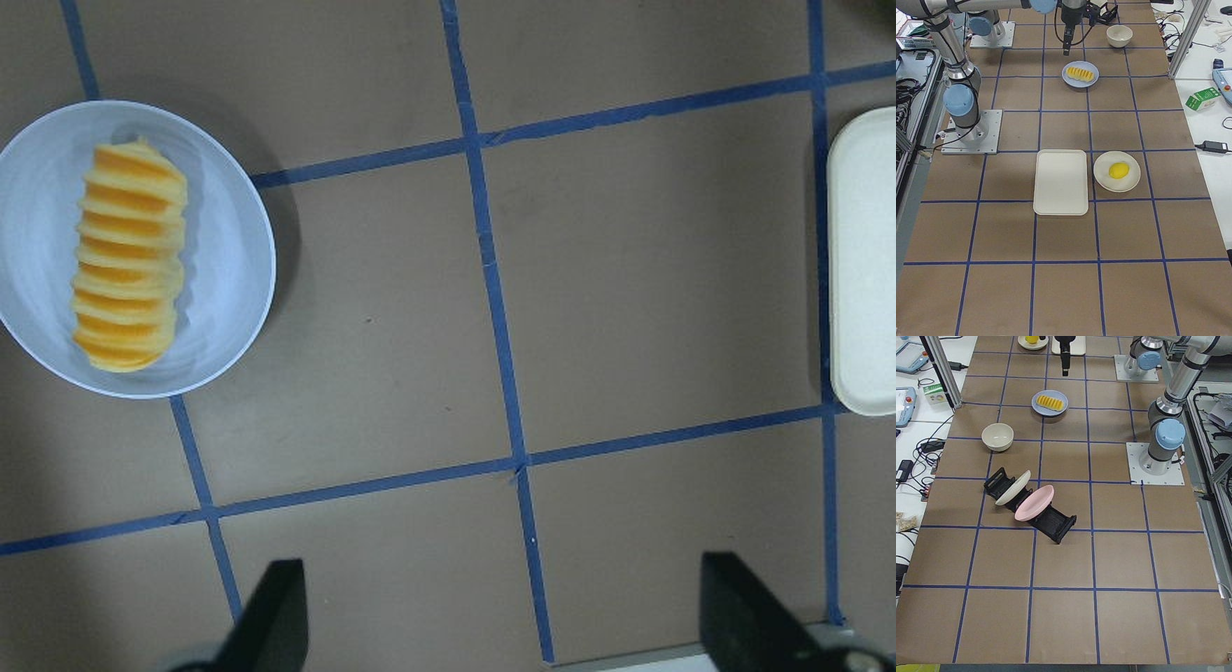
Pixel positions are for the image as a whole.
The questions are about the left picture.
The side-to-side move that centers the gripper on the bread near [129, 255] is 0.219 m left.
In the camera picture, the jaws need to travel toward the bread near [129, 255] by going up.
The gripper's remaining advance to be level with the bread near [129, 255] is 0.268 m.
